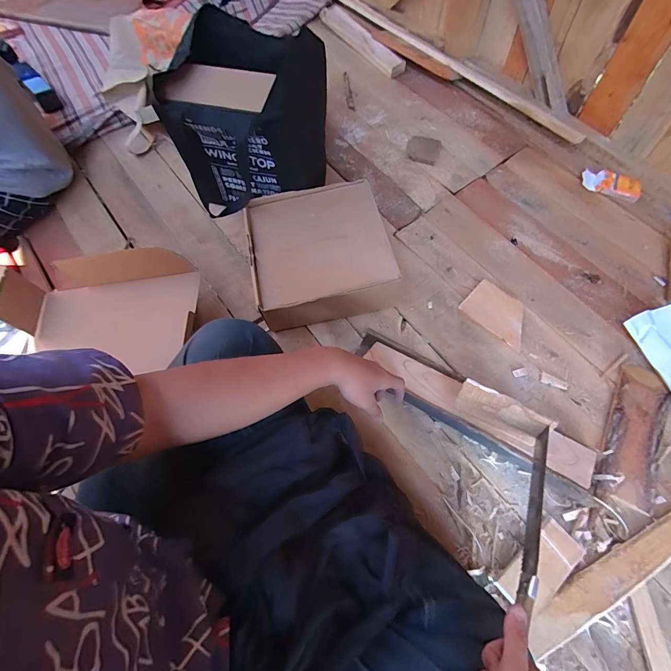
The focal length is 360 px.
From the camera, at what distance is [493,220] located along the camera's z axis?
79.5 centimetres

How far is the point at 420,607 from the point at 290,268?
0.53 meters

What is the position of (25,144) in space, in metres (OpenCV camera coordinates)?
(-0.655, -0.405, 0.758)

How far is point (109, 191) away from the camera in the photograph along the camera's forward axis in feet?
3.06

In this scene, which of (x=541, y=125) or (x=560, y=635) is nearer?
(x=560, y=635)

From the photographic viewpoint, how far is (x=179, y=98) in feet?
2.04

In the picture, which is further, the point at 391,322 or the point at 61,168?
the point at 61,168

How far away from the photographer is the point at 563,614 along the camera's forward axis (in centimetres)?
50.6

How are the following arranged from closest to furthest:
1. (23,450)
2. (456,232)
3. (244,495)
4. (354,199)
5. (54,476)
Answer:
(23,450) < (54,476) < (244,495) < (354,199) < (456,232)

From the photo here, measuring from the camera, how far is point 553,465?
548 millimetres

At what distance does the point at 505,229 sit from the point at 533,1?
52.8cm

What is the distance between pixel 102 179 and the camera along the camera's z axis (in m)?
0.94

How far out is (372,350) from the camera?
25.04 inches

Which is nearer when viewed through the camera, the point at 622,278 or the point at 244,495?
the point at 244,495

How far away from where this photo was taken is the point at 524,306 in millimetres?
717

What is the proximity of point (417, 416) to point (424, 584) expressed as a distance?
27.7 centimetres

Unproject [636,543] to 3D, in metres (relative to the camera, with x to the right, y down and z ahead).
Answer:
(0.449, 0.308, 0.540)

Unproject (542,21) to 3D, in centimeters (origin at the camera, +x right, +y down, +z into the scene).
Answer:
(47.2, -71.7, 78.0)

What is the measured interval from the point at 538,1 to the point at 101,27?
1340 millimetres

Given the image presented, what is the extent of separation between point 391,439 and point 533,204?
63.7 cm

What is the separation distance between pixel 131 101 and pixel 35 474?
1043 mm

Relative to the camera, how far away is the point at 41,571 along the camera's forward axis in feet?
0.74

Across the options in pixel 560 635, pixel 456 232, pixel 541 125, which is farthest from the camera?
pixel 541 125
